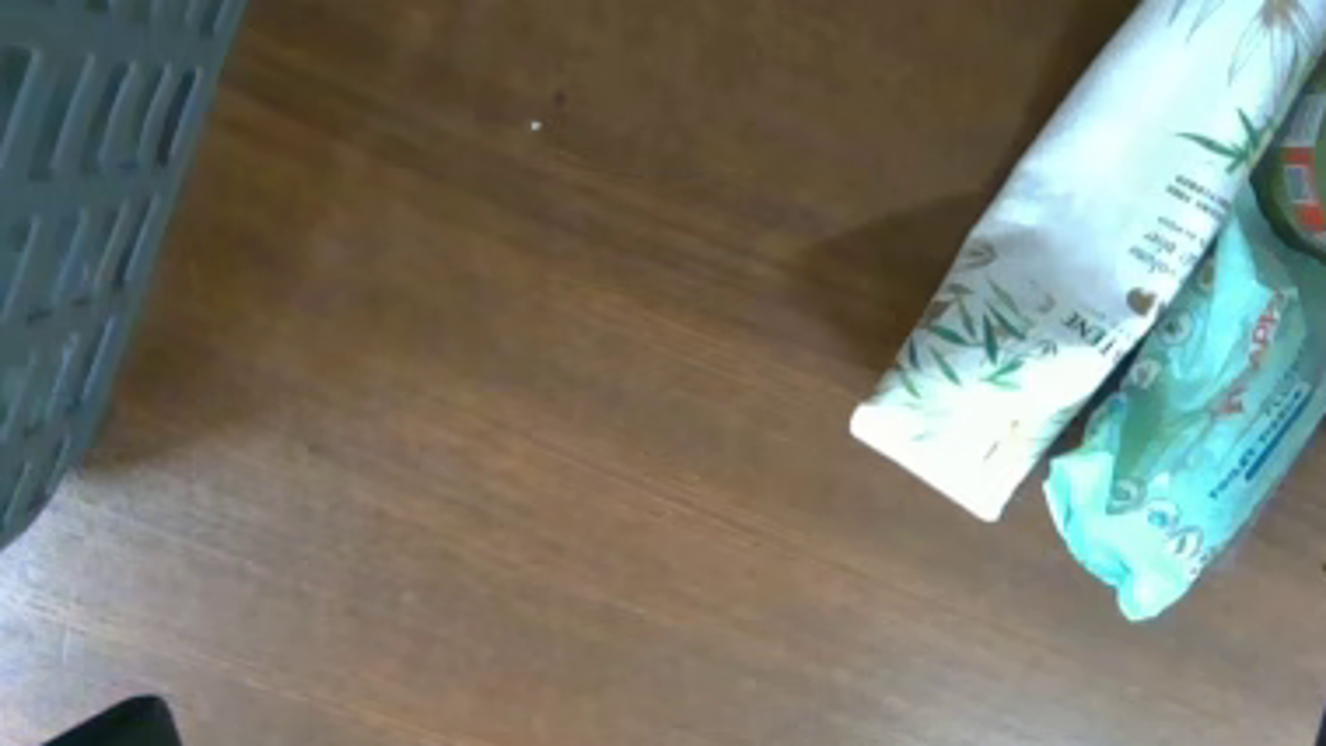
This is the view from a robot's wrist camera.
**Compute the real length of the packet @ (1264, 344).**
Estimated 4.7 inches.

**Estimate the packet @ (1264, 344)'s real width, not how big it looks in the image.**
roughly 2.3 inches

